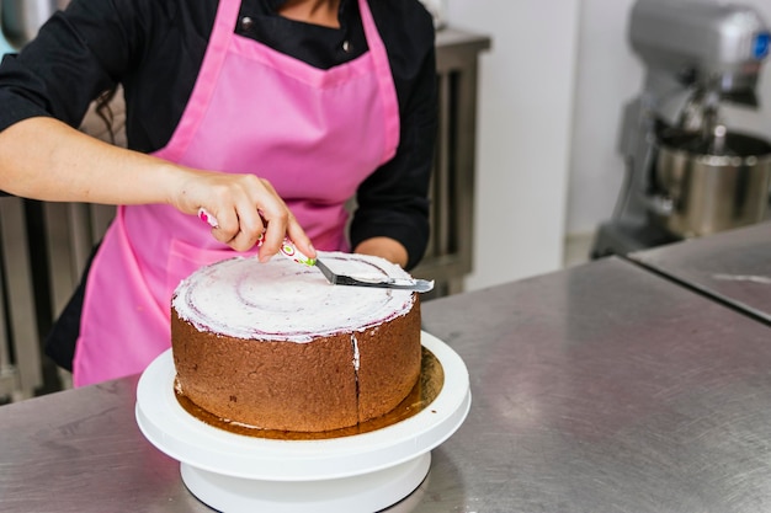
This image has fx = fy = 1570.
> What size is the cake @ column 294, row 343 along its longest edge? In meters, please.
I'd guess 0.21 m.
